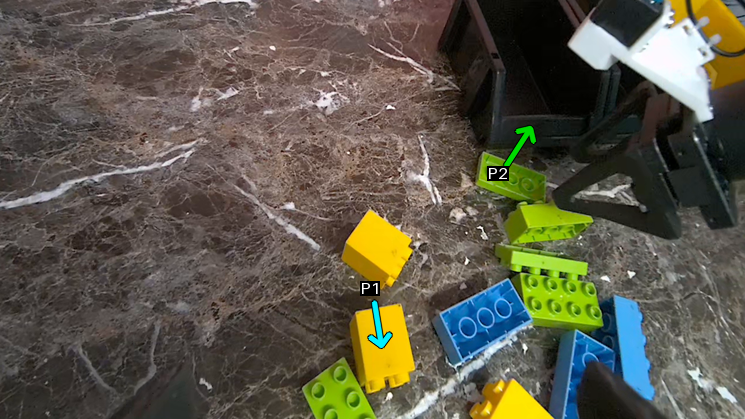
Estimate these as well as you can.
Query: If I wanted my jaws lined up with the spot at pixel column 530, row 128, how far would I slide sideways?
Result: right by 0.145 m
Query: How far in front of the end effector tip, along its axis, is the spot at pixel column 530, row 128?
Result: approx. 0.280 m
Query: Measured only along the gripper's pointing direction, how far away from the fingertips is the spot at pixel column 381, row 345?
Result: approx. 0.111 m
